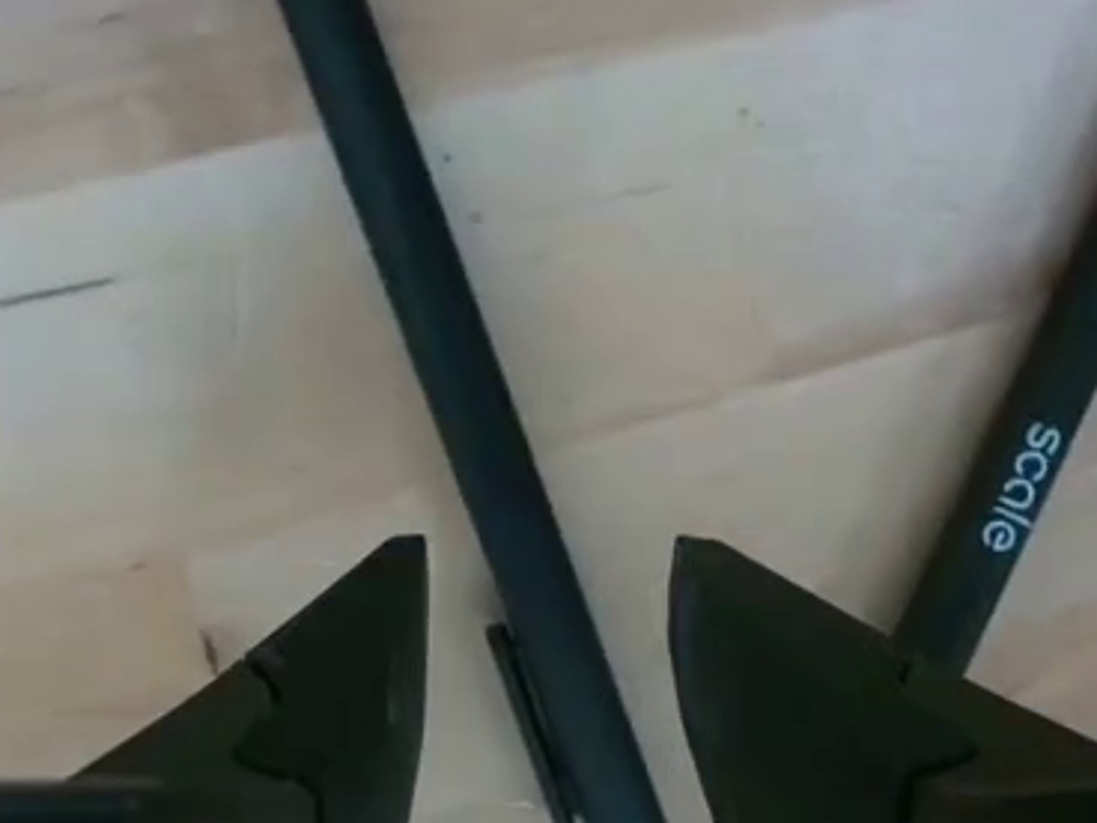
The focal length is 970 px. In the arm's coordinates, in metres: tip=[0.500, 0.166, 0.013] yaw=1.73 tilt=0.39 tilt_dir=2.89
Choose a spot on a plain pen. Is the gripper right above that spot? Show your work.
Plain pen: pixel (439, 380)
Going straight down, the gripper lands at: (551, 572)
Offset right in the image ≈ -0.014 m
Offset up in the image ≈ 0.024 m
Image right, in the arm's axes = (cos(yaw), sin(yaw)) = (cos(1.73), sin(1.73)) = (-0.159, 0.987)
Image up, in the arm's axes = (-sin(yaw), cos(yaw)) = (-0.987, -0.159)
Move = offset right × image right + offset up × image up = -0.014 × (-0.159, 0.987) + 0.024 × (-0.987, -0.159) = (-0.021, -0.018) m
Goal = tip + move = (0.500, 0.166) + (-0.021, -0.018) = (0.479, 0.148) m
Length of the move = √((-0.021)² + (-0.018)²) = 0.028 m
Lined up (within 0.02 m)? 0.028 ≥ 0.02, so no
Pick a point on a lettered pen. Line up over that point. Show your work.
Lettered pen: pixel (1062, 404)
Going straight down, the gripper lands at: (551, 572)
Offset right in the image ≈ 0.070 m
Offset up in the image ≈ 0.021 m
Image right, in the arm's axes = (cos(yaw), sin(yaw)) = (cos(1.73), sin(1.73)) = (-0.159, 0.987)
Image up, in the arm's axes = (-sin(yaw), cos(yaw)) = (-0.987, -0.159)
Move = offset right × image right + offset up × image up = 0.070 × (-0.159, 0.987) + 0.021 × (-0.987, -0.159) = (-0.032, 0.066) m
Goal = tip + move = (0.500, 0.166) + (-0.032, 0.066) = (0.468, 0.232) m
Length of the move = √((-0.032)² + 0.066²) = 0.073 m
Lined up to begin with (within 0.02 m)? 0.073 ≥ 0.02, so no
